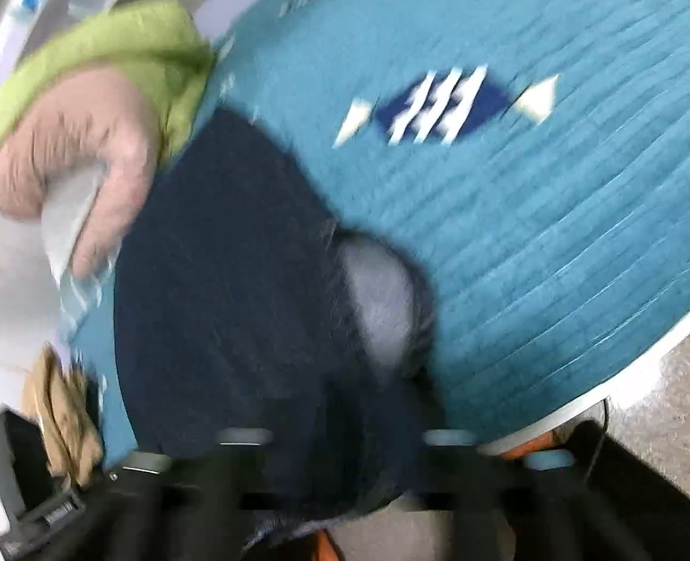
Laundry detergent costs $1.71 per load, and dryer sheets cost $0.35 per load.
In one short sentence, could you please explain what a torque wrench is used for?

A torque wrench is used to tighten a nut or bolt to a specific torque.

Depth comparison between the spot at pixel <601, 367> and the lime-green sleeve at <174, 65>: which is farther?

lime-green sleeve at <174, 65>

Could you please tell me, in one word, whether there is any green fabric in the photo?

Yes

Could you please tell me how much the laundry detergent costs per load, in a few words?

$1.71 per load

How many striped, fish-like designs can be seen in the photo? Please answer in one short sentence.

There is one striped, fish-like design.

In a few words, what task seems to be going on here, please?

Handling or sorting cloth items

